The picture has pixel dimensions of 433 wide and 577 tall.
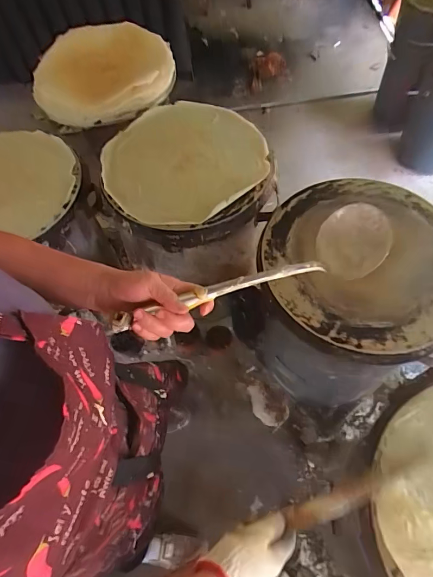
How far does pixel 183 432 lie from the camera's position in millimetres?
1374

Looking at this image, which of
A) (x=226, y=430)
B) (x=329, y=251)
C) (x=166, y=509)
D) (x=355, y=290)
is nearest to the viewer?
(x=329, y=251)

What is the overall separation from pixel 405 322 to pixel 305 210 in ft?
0.992

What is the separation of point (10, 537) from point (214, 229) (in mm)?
629

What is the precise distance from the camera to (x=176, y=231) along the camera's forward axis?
2.598 feet

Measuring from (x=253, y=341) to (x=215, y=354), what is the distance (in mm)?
380

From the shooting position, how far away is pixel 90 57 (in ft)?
3.509

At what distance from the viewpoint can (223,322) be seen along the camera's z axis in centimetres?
148.5

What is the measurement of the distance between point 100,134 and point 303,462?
1.196m

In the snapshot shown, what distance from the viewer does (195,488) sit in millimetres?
1269

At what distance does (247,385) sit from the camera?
143.4 cm

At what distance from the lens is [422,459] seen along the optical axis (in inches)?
21.68

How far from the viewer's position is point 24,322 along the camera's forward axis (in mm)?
293

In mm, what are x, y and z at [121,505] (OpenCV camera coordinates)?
(-124, 283, 496)

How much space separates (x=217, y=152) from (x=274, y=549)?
0.740m

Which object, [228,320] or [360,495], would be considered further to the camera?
[228,320]

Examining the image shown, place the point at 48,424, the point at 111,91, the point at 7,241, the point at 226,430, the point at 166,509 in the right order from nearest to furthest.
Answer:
the point at 48,424
the point at 7,241
the point at 111,91
the point at 166,509
the point at 226,430

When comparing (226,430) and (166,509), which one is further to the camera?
(226,430)

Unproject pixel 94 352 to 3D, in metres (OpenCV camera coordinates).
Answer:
(-0.119, 0.062, 0.368)

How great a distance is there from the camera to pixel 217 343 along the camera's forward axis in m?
1.468

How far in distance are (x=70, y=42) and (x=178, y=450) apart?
1.349 m

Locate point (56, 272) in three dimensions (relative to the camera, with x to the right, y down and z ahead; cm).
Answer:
(-18.6, -1.9, 44.2)

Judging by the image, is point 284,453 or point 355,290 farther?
point 284,453
